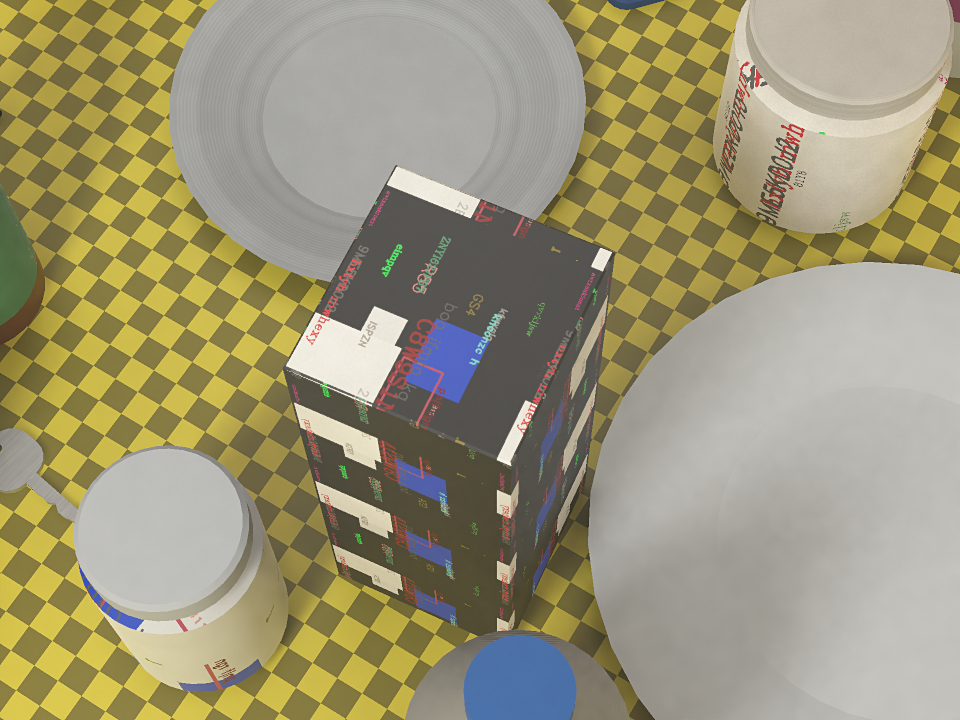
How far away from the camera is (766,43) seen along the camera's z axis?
677 millimetres

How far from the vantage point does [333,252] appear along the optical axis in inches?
29.27

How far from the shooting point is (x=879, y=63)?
673mm

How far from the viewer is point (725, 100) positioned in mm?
731

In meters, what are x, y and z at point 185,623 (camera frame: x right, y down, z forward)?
(-0.101, 0.090, 0.597)

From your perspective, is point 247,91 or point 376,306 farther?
point 247,91

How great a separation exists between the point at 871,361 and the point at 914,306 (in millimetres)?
30

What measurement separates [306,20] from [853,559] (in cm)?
34.5

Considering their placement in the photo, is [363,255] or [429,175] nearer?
[363,255]

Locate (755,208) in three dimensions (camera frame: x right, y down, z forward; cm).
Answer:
(11.9, -6.6, 75.4)

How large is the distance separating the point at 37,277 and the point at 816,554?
0.344m

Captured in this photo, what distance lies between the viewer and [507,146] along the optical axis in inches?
30.36

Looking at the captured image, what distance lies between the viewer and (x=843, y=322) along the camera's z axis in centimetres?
72.9

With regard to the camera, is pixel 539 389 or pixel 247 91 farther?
pixel 247 91

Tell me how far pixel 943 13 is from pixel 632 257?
165mm

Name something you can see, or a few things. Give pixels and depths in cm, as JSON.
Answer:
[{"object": "jar", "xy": [182, 567], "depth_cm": 58.7}, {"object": "box", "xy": [452, 399], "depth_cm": 50.9}]

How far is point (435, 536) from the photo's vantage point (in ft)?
1.951

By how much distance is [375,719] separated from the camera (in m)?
0.674
